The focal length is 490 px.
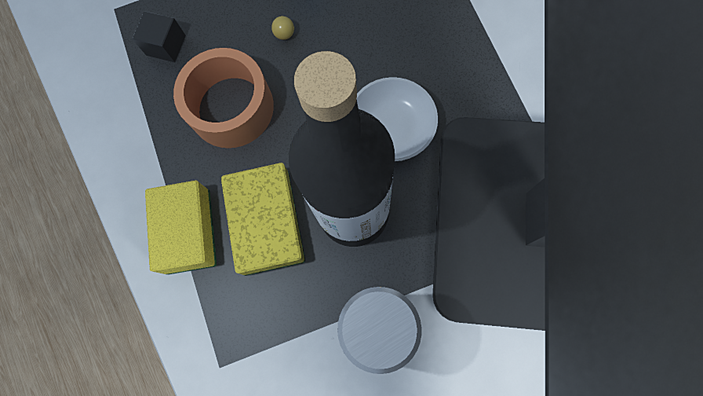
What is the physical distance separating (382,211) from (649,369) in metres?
0.23

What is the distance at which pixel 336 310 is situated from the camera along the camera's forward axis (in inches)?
19.88

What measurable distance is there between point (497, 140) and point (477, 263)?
0.446 feet

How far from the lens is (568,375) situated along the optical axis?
340 mm

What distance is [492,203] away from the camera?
51.3 centimetres

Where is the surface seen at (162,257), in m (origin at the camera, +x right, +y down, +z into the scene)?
(-0.188, 0.059, 0.487)

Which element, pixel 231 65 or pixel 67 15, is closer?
pixel 231 65

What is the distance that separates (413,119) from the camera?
21.53 inches

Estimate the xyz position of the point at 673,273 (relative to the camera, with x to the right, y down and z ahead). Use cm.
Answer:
(14.9, 3.5, 22.7)

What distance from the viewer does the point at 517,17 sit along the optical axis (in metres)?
0.58

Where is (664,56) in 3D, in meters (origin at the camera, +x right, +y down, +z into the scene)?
(0.159, -0.072, 0.250)

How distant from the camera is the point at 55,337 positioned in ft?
4.38

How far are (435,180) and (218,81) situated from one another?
277mm

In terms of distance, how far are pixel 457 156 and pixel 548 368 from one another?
23.3cm

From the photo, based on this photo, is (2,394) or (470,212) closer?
(470,212)

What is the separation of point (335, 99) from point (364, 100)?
1.042 feet

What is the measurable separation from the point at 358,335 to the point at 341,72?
0.22m

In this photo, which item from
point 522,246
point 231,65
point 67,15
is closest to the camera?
point 522,246

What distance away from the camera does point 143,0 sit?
0.61 metres

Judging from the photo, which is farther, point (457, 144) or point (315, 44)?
point (315, 44)

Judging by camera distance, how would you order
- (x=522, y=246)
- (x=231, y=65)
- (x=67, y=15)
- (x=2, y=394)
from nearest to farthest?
(x=522, y=246) → (x=231, y=65) → (x=67, y=15) → (x=2, y=394)

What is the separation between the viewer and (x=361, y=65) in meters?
0.57

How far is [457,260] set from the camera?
501 millimetres
